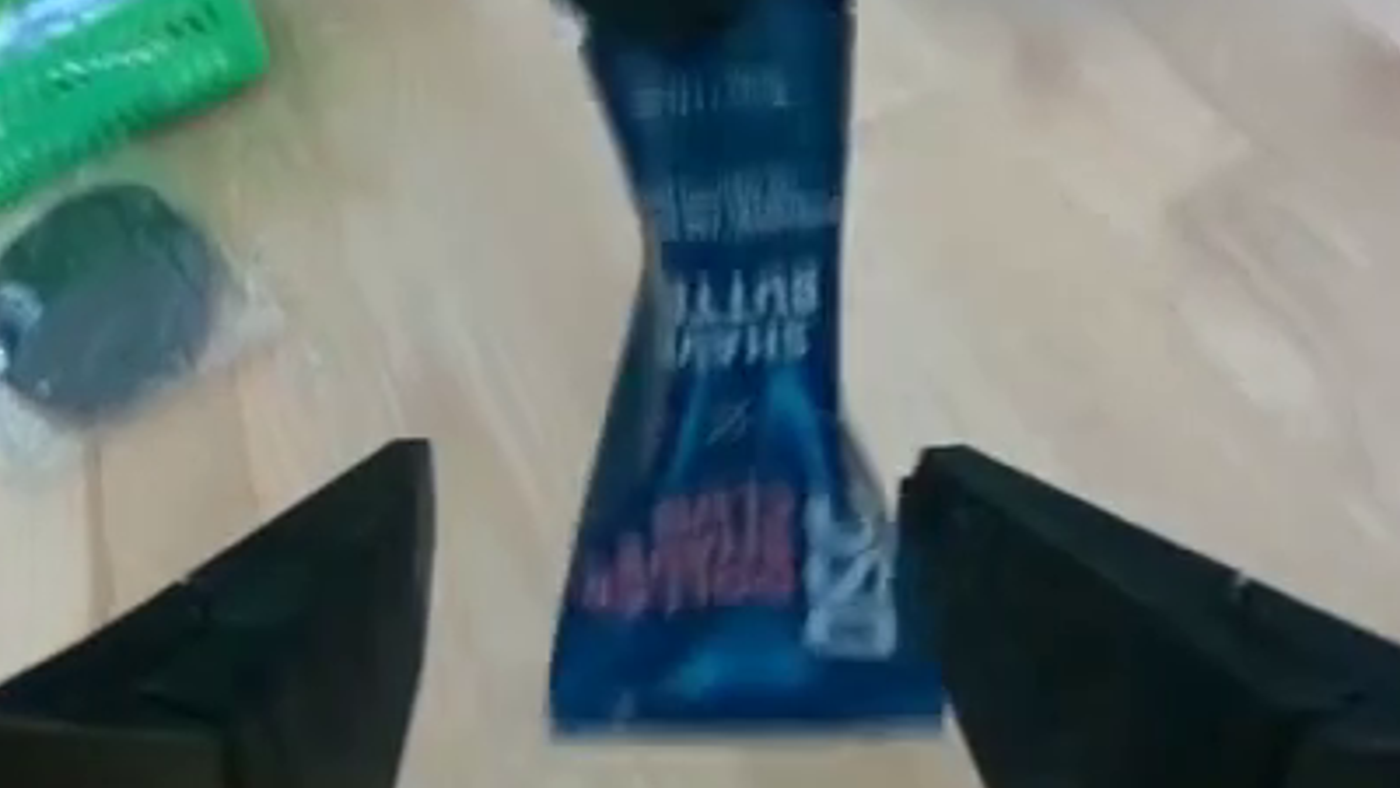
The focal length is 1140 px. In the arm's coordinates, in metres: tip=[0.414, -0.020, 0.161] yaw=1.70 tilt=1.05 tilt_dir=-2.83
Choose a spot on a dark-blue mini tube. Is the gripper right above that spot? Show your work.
Dark-blue mini tube: pixel (729, 316)
Spot straight below the gripper: (685, 522)
Offset right in the image ≈ 0.008 m
Offset up in the image ≈ 0.016 m
Image right, in the arm's axes = (cos(yaw), sin(yaw)) = (cos(1.70), sin(1.70)) = (-0.129, 0.992)
Image up, in the arm's axes = (-sin(yaw), cos(yaw)) = (-0.992, -0.129)
Move = offset right * image right + offset up * image up = 0.008 * (-0.129, 0.992) + 0.016 * (-0.992, -0.129) = (-0.017, 0.006) m
Target = tip + move = (0.414, -0.020) + (-0.017, 0.006) = (0.397, -0.014) m
Length of the move = sqrt((-0.017)^2 + 0.006^2) = 0.018 m
Lined up (within 0.02 m)? 0.018 < 0.02, so yes
